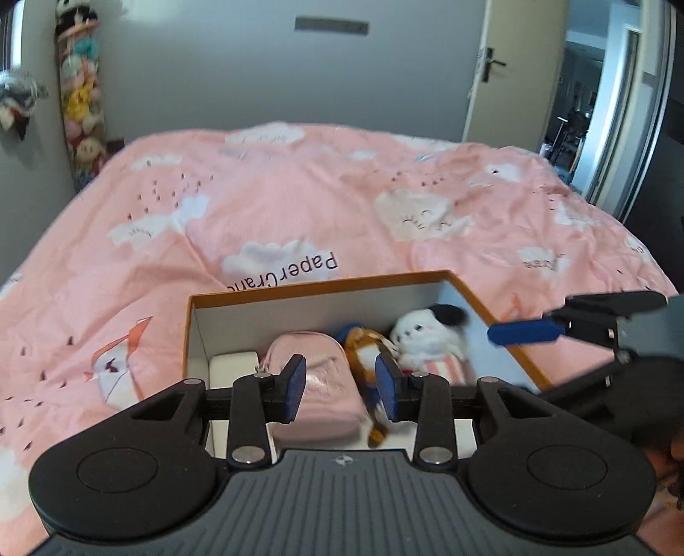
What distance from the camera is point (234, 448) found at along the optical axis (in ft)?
0.20

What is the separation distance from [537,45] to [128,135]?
9.054 feet

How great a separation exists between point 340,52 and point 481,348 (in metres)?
1.84

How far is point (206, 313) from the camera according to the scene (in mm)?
297

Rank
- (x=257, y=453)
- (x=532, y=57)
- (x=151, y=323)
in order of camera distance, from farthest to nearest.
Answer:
(x=532, y=57)
(x=151, y=323)
(x=257, y=453)

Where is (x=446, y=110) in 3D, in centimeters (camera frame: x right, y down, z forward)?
(66.9, -115.3, 178.1)

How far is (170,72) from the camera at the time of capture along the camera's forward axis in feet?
4.32

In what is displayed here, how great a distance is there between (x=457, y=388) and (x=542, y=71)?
253.4 centimetres

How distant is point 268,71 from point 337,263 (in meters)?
1.63

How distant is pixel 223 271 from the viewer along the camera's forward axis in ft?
1.44

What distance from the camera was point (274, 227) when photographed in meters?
0.46

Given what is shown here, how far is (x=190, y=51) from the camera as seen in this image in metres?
1.27

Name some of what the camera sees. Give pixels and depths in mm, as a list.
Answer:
- pink duvet (299, 192): 507 mm
- door (513, 64): 1504 mm
- orange-rimmed box (325, 284): 323 mm
- small pink backpack (329, 354): 319 mm
- black ear (449, 314): 341 mm

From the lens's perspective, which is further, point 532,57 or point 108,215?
point 532,57

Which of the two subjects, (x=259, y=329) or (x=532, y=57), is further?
(x=532, y=57)

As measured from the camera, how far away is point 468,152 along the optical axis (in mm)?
1013

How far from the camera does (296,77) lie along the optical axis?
1534 millimetres

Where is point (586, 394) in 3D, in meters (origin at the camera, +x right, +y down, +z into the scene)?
(0.104, 0.046, 0.101)
